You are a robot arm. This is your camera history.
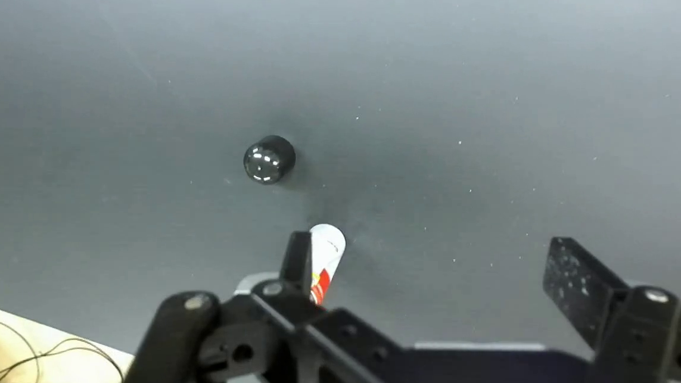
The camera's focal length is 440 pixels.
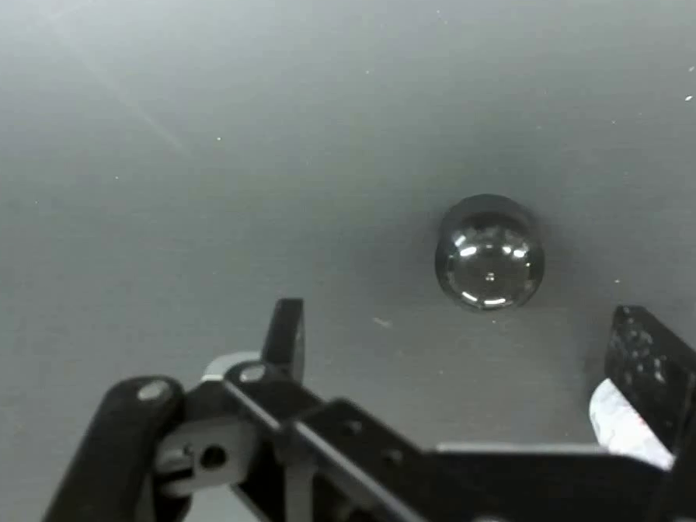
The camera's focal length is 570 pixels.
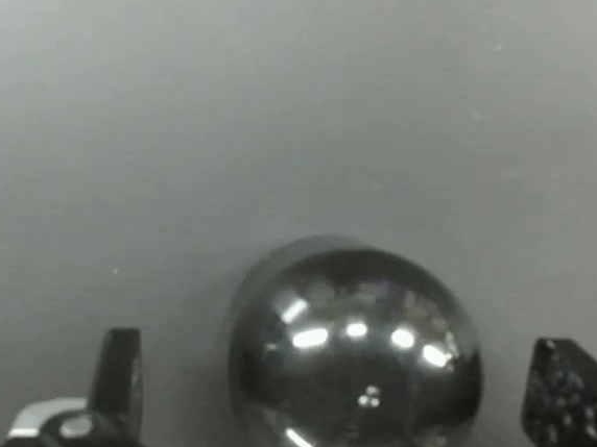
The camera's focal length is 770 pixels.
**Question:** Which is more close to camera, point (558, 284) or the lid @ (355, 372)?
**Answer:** the lid @ (355, 372)

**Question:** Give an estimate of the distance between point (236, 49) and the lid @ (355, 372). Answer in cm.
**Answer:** around 8.7 centimetres

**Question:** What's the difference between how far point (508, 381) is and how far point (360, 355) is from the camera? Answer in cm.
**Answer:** around 5.3 centimetres

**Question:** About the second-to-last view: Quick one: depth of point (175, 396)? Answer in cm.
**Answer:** around 10.6 centimetres

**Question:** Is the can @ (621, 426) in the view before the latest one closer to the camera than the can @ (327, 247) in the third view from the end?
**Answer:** yes

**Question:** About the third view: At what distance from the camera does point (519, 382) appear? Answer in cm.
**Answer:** around 20.0 centimetres

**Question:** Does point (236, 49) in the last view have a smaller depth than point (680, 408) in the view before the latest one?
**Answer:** no

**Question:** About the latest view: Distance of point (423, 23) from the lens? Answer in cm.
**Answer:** around 19.4 centimetres

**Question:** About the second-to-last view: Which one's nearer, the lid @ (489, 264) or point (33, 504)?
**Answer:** the lid @ (489, 264)

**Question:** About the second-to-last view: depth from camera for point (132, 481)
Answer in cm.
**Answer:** around 8.5 centimetres

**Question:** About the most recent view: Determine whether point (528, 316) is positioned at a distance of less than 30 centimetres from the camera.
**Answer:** yes

